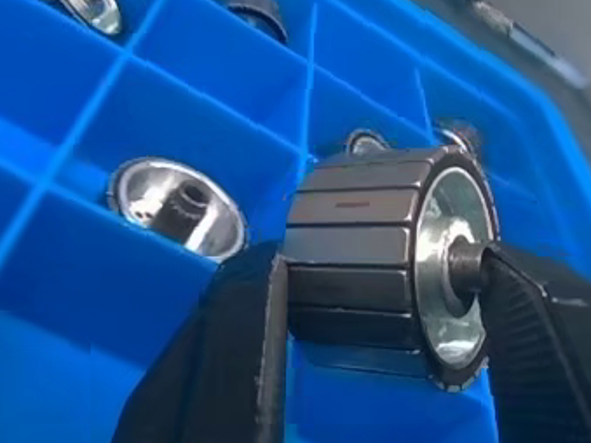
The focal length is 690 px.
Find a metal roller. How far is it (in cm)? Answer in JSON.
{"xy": [373, 220], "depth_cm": 9.1}
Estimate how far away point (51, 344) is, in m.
0.13
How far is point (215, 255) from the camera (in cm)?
14.7
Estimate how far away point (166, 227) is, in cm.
14.6
